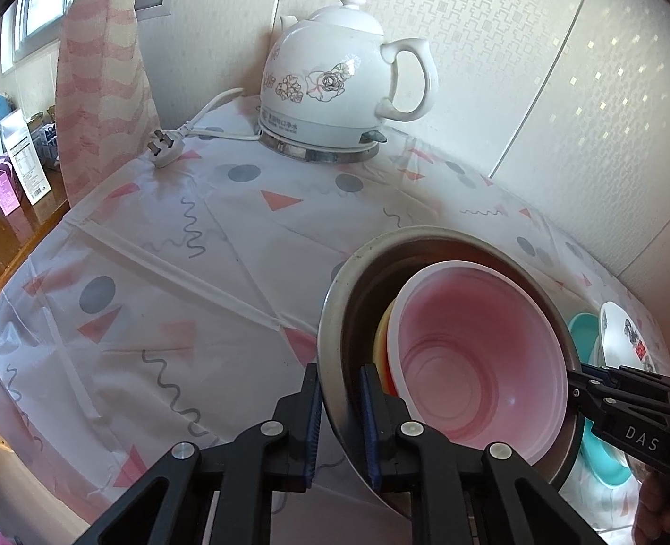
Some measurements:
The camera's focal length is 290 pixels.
Do you think the patterned plastic cloth seen at [153, 273] or the spot at [252, 438] is closer to the camera? Tell me briefly.
Answer: the spot at [252, 438]
Do you think the pink plastic bowl seen at [474, 354] or the white ceramic kettle seen at [342, 80] is closer to the camera? Tell me briefly.
Answer: the pink plastic bowl
Do you think the steel bowl seen at [342, 297] or the spot at [312, 327] is closer to the camera? Tell me briefly.
Answer: the steel bowl seen at [342, 297]
Do you think the spot at [139, 501] or the spot at [420, 281] is closer to the camera? Tell me briefly.
Answer: the spot at [139, 501]
